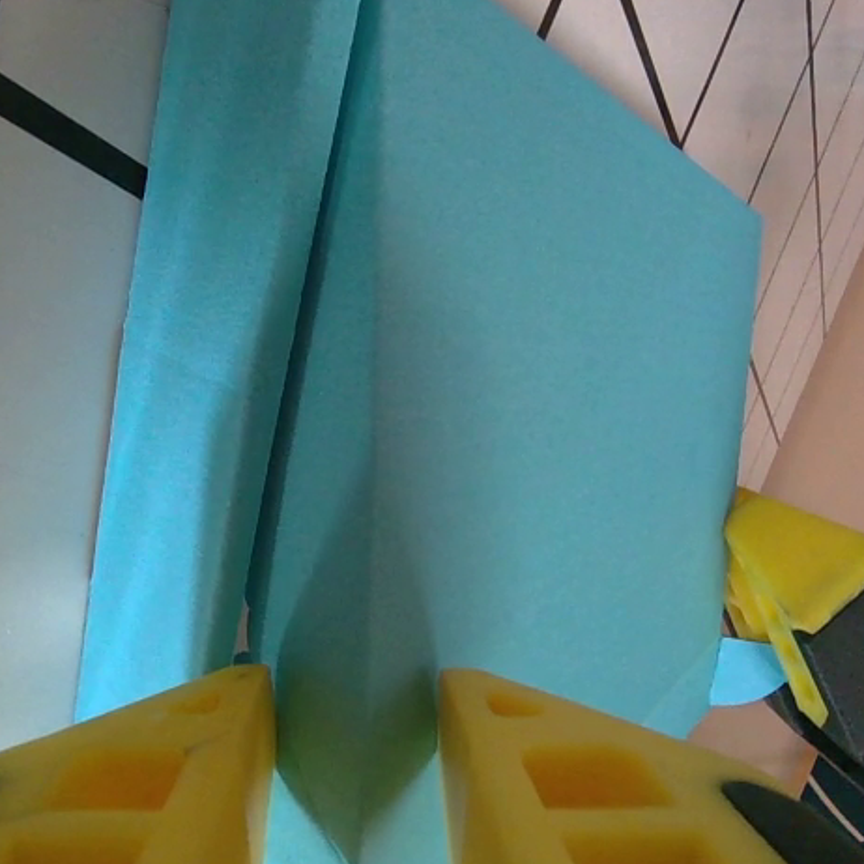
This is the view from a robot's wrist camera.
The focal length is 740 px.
For alignment with the paper box at [530, 388], what lateral step should the arm take?
Just about 0.030m right.
In the wrist cam view, is the paper box at [530, 388] up or down from where the gripper points, and by how much?
Move 0.023m up.
At what distance from the camera does the paper box at [530, 388] appear?
I'd say 0.124m.
